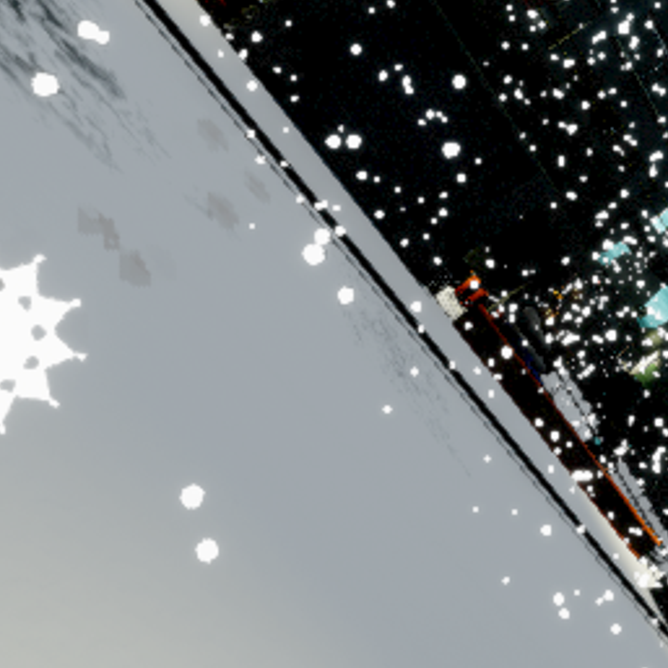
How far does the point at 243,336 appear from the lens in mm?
10447

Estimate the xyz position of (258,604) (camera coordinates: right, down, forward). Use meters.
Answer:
(-0.48, 2.01, 7.28)

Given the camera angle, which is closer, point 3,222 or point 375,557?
point 3,222

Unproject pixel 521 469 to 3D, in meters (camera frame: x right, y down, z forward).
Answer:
(5.02, 3.45, 22.37)

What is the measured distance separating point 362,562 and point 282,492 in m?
1.37

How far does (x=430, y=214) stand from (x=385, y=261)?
120 inches

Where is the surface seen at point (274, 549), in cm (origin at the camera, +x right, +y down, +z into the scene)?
(-41, 178, 804)

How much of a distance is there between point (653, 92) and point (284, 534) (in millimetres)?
28363

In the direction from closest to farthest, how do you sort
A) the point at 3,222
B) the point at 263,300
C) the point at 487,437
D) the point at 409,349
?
the point at 3,222
the point at 263,300
the point at 409,349
the point at 487,437

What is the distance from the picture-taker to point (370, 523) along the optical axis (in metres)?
10.4

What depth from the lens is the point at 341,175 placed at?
2346cm

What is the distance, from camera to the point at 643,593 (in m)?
26.6

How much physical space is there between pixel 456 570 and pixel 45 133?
7699 mm

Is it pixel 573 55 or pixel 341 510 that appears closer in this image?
pixel 341 510

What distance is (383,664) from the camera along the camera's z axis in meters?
8.57

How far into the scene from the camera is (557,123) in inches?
1222

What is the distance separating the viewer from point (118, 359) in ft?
25.0

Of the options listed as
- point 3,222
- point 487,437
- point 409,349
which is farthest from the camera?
point 487,437

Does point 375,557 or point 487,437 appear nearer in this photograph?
point 375,557

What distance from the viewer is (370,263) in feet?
63.8

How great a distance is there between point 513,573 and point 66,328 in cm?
1018

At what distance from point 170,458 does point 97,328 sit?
124 cm

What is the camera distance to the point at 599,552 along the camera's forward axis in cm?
2472
